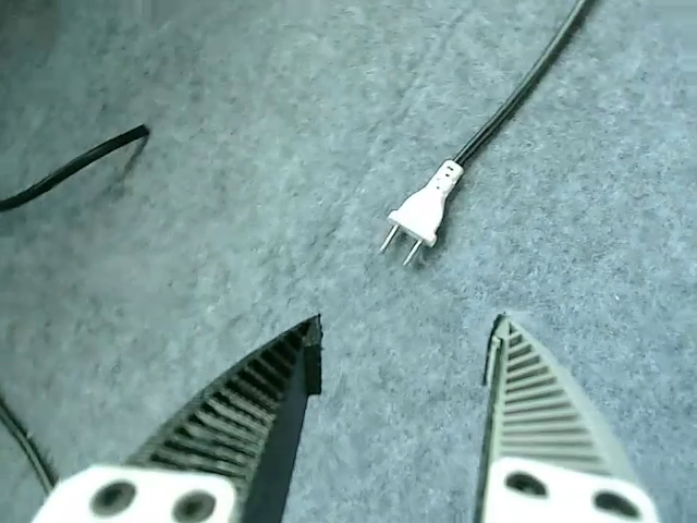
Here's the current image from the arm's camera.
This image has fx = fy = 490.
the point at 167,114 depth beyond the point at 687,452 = 48 millimeters
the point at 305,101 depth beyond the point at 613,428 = 36 millimeters
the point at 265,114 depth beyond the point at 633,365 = 35 millimeters
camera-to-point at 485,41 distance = 240 millimeters
